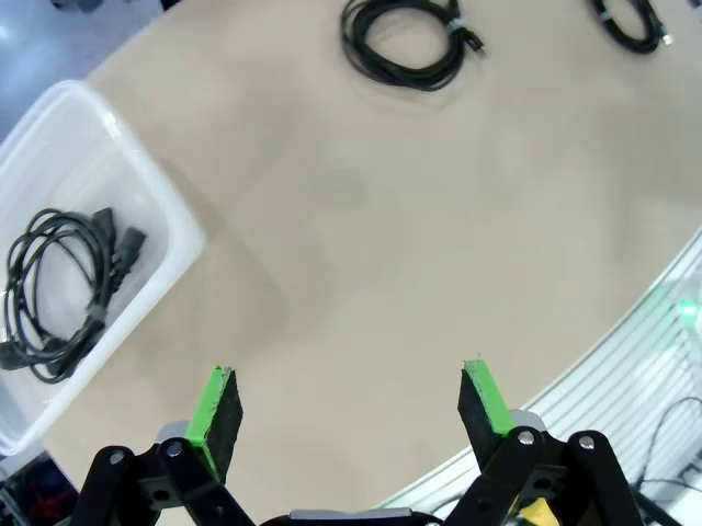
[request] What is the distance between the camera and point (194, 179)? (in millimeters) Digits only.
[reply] 368
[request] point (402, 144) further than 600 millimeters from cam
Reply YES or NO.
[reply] NO
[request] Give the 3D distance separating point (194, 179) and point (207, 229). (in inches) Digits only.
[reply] 2.1
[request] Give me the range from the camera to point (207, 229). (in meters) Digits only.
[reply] 0.371
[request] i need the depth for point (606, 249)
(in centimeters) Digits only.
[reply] 38.7
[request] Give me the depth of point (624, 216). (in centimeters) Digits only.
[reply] 38.6
